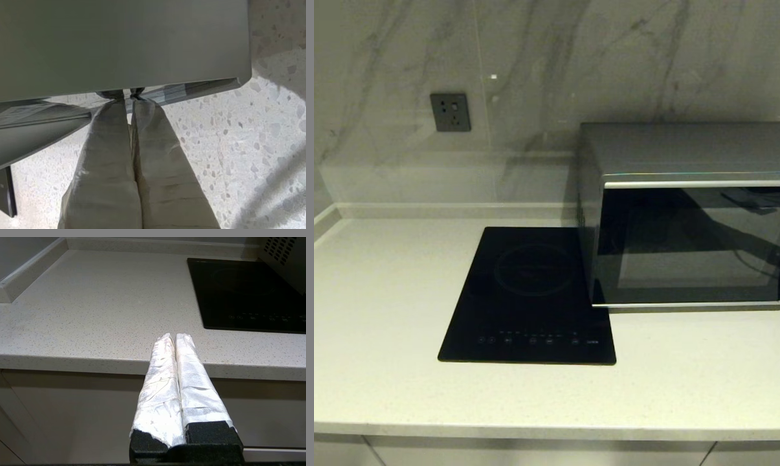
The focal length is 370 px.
range the spot at (217, 178) to the spot at (189, 144) (centimeters): 2.4
the spot at (189, 144) or the spot at (284, 169) farther away: spot at (189, 144)
distance camera to the spot at (217, 178) (centimeters): 18.2
range to the spot at (17, 177) (centimeters): 45.8
